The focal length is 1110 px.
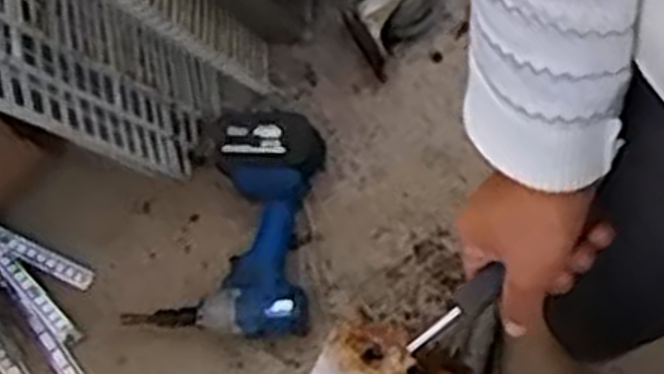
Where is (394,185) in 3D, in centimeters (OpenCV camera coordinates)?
(7.6, -0.2, 134.3)

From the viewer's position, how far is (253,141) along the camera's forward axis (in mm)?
1285

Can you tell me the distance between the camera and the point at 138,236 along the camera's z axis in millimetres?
1360

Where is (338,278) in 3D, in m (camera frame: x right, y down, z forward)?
(0.008, 0.109, 1.320)

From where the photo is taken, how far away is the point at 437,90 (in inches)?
53.35

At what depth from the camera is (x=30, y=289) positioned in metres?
1.338

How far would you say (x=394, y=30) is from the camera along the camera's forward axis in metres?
1.345

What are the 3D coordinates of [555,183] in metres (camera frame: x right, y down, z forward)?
(0.107, -0.002, 0.527)

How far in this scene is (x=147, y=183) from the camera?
136.9cm

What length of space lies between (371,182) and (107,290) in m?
0.337

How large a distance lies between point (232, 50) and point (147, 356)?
1.206 feet

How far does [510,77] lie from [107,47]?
2.487 ft

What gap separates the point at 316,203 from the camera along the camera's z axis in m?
1.351

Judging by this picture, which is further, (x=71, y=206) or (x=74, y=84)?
(x=71, y=206)

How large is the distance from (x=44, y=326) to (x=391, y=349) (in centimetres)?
79.8

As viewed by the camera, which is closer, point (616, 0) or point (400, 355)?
point (616, 0)

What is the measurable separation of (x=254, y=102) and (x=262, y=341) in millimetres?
295

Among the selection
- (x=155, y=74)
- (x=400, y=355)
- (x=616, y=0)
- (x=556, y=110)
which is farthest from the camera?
(x=155, y=74)

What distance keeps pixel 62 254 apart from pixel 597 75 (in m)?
0.975

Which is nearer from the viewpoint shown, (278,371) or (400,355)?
(400,355)

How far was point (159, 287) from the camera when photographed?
1.328 m

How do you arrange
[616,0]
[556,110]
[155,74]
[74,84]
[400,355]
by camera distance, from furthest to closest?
[155,74]
[74,84]
[400,355]
[556,110]
[616,0]

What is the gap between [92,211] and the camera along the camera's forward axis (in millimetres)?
1372
